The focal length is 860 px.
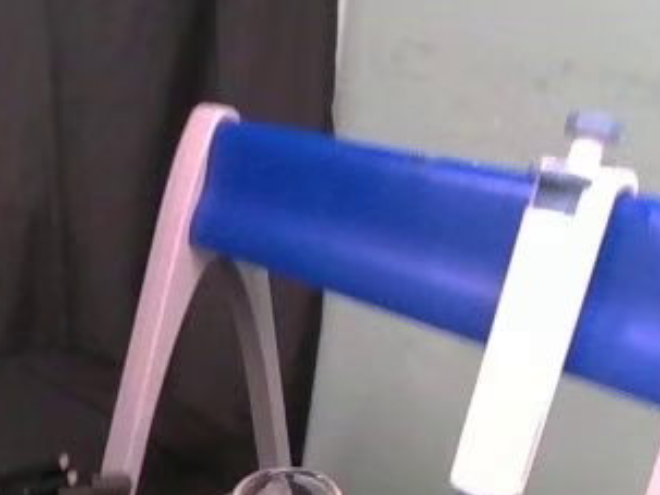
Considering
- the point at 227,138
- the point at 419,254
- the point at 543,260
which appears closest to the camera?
the point at 543,260

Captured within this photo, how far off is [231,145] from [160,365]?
129 millimetres

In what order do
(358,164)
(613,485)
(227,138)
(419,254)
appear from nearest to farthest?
1. (419,254)
2. (358,164)
3. (227,138)
4. (613,485)

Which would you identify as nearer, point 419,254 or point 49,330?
point 419,254

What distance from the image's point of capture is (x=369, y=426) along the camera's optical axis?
1018 millimetres

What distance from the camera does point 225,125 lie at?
1.518 feet

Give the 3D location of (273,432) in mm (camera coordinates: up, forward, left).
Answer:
(-124, 568, 38)

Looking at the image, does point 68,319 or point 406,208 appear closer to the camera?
point 406,208

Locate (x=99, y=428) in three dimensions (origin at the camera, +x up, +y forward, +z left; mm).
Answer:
(-151, 691, 192)

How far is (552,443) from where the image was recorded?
862 mm

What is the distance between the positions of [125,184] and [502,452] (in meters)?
0.599

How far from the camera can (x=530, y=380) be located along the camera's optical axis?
0.309m

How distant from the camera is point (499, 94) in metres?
0.833

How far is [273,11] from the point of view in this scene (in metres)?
0.872

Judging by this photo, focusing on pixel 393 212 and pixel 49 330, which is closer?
pixel 393 212

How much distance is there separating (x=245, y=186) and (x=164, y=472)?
0.953ft

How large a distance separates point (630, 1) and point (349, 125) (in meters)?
0.317

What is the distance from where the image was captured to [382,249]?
0.385m

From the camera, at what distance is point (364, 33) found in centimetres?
92.6

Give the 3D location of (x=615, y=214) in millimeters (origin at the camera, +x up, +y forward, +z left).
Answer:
(11, 324, -101)

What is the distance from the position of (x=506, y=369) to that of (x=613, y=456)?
568mm

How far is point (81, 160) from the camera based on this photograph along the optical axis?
799 mm

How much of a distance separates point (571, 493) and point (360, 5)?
1.756 feet
